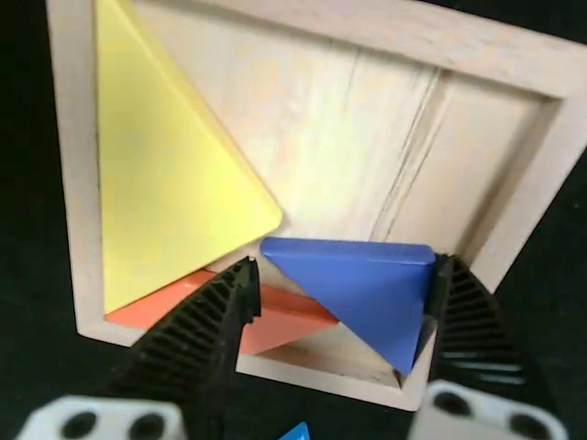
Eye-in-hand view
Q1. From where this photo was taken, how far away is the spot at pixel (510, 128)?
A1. 4.2 inches

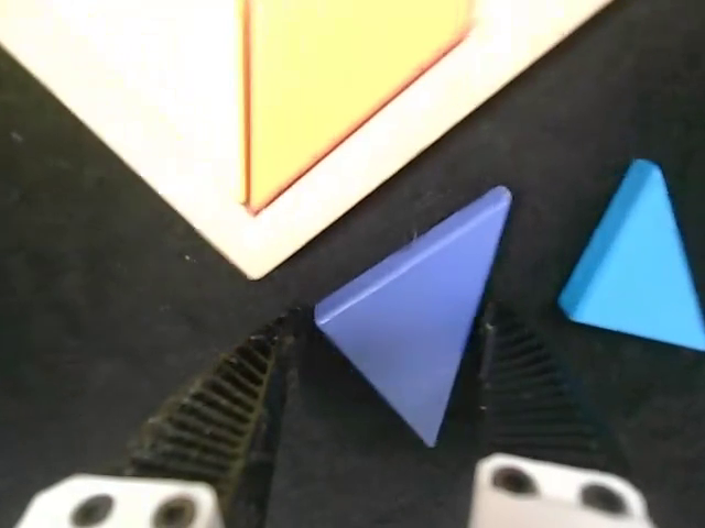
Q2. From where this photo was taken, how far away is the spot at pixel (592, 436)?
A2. 3.3 inches

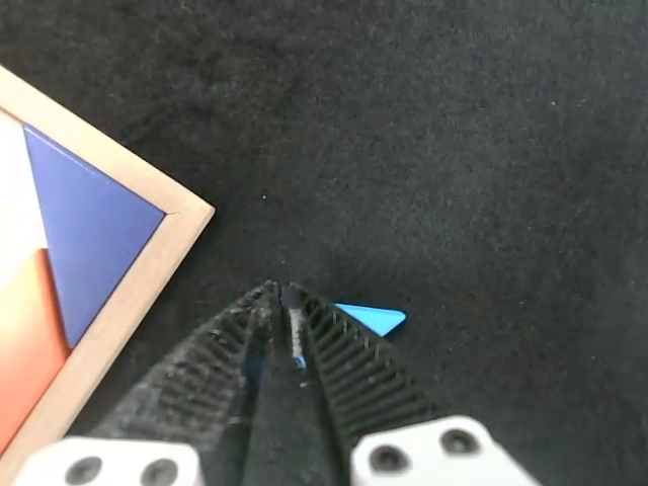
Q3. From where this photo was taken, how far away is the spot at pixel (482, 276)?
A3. 6.1 inches

